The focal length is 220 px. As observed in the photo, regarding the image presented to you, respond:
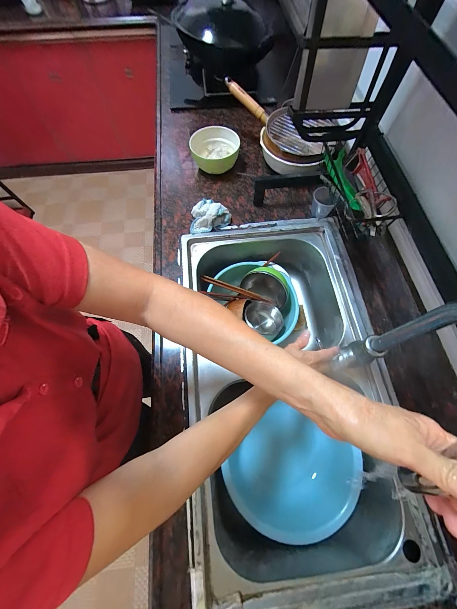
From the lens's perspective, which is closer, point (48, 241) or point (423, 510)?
point (48, 241)

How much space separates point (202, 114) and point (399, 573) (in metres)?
1.404

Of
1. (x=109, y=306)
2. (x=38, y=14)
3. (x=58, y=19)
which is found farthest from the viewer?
(x=58, y=19)

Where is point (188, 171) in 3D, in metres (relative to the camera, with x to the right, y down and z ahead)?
(-0.131, -0.448, 0.753)

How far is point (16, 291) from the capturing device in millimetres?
194

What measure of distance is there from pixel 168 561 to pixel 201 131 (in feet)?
3.509

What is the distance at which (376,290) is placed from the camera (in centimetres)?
63.1

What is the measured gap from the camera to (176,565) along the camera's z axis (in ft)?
1.246

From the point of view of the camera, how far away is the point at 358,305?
550 millimetres

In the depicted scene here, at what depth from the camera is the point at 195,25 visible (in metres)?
0.947

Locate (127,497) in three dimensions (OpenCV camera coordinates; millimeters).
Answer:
(-101, 193, 223)

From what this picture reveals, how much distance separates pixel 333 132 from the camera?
1.690 ft

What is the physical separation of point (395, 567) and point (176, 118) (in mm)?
1349

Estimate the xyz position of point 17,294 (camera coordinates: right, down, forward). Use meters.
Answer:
(-0.182, -0.009, 0.195)

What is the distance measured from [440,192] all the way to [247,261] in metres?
0.583

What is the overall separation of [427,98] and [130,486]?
34.00 inches

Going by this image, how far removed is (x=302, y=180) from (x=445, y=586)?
880mm

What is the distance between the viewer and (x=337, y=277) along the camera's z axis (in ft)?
1.928

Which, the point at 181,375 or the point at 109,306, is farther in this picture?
the point at 181,375

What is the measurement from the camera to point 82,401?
0.287 meters

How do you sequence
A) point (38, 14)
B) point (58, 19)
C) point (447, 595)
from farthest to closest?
1. point (58, 19)
2. point (38, 14)
3. point (447, 595)

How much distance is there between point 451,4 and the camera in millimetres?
360
